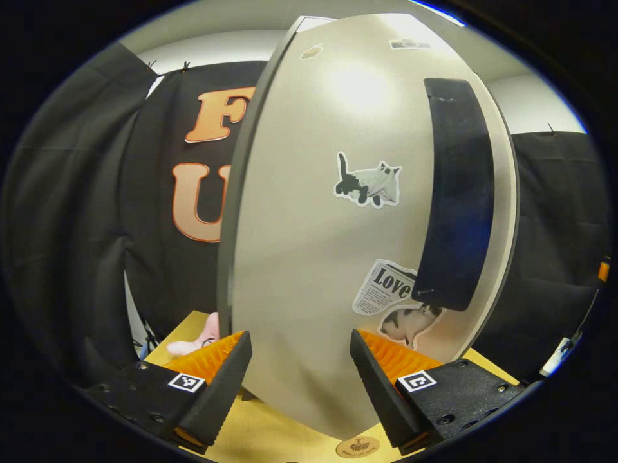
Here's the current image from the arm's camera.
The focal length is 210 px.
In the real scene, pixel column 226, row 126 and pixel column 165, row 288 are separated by 0.838 m, point to point.
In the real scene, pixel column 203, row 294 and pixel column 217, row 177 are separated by 0.551 m, point to point.
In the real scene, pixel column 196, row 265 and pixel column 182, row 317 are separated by 0.334 m, point to point.
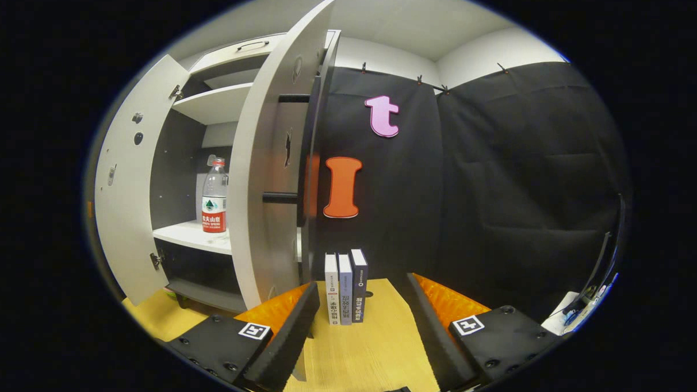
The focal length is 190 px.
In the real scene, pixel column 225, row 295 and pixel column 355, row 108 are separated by 1.068 m, point to point.
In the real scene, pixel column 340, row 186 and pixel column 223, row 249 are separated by 0.576 m, point to point.
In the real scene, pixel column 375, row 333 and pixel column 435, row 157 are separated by 0.961 m, point to point.
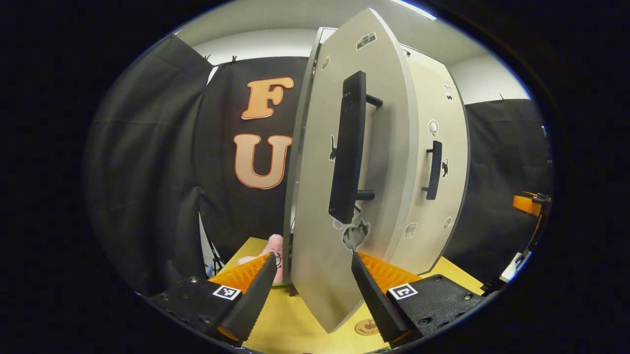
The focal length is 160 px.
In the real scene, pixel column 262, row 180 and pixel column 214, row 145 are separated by 0.398 m, point to point.
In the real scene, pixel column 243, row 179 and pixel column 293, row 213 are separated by 0.602 m, point to point.
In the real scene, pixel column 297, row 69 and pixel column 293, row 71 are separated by 0.031 m, point to point.
